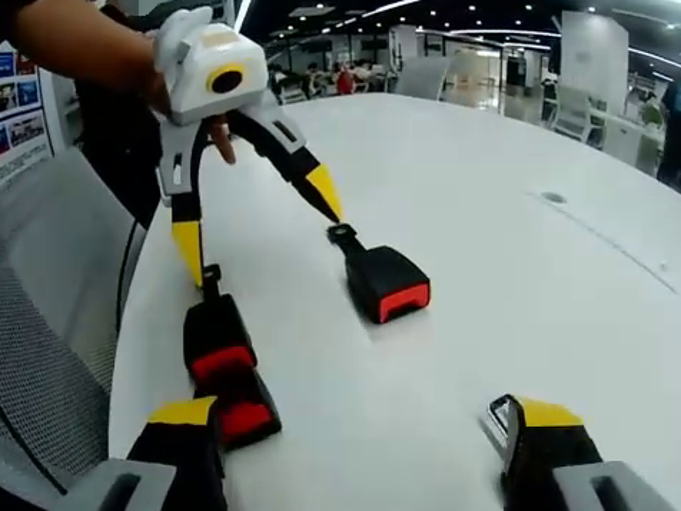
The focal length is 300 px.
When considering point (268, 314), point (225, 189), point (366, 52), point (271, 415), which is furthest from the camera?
point (366, 52)

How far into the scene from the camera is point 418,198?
1.423 feet

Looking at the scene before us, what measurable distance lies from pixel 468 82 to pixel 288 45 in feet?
13.376

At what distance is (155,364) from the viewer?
0.222 m

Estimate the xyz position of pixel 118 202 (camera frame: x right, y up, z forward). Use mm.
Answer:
(-371, 93, 402)

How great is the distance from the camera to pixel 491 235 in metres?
0.334

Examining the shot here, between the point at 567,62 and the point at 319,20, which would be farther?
the point at 319,20

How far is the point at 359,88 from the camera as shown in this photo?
5.221 m

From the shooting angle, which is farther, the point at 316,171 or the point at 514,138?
the point at 514,138

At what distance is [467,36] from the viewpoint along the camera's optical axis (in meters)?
5.224

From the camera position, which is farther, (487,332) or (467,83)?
(467,83)

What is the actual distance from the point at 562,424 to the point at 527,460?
18 millimetres

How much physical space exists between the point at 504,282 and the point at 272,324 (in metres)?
0.221

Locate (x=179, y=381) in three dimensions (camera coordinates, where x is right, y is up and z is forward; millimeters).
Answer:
(-132, -100, 206)

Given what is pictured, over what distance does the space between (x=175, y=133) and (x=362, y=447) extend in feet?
0.850

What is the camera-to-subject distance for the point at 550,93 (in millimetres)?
3039

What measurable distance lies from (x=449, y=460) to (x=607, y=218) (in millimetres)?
469

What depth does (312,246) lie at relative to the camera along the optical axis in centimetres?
34.8

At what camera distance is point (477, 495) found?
11.8 centimetres

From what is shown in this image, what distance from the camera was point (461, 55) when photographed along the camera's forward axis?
189.50 inches

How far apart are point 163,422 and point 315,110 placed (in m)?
1.391

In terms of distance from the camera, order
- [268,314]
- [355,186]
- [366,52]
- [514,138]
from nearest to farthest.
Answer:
[268,314], [355,186], [514,138], [366,52]

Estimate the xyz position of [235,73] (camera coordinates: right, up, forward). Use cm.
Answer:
(-7.0, 12.1, 16.7)
